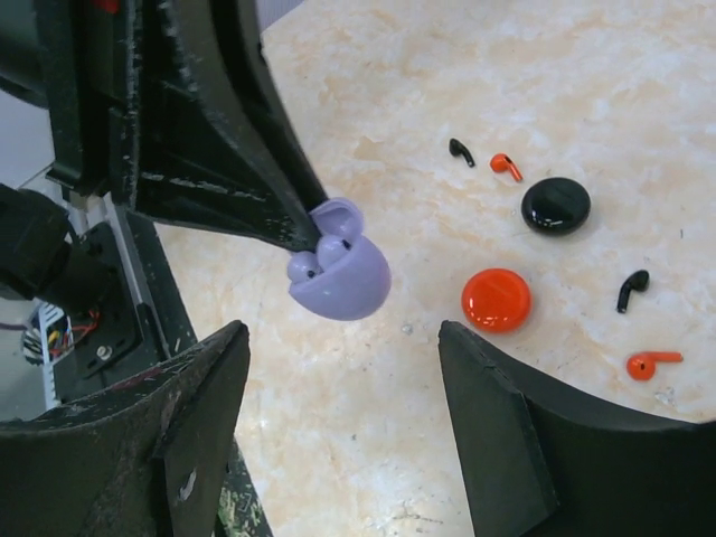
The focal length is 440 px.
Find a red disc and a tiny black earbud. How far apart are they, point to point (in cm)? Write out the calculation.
Red disc: pixel (496, 295), depth ≈ 31.1 cm
Tiny black earbud: pixel (638, 282), depth ≈ 29.2 cm
Difference in the image plane ≈ 9.1 cm
Depth difference = 31.1 - 29.2 = 1.9 cm
Straight-line distance = sqrt(difference in the image plane^2 + depth difference^2) = sqrt(9.1^2 + 1.9^2) = 9.3 cm
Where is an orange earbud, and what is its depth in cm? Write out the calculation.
Location: (642, 364)
Edges: (629, 374), (667, 352)
Size in pixels = sqrt((667 - 629)^2 + (374 - 352)^2) = 44 px
Actual size ≈ 2.7 cm
Distance = focal length * actual size / size in pixels = 440 * 2.7 / 44 = 27.0 cm
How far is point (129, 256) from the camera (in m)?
0.50
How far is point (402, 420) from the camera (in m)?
0.31
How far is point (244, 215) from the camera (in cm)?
19.0
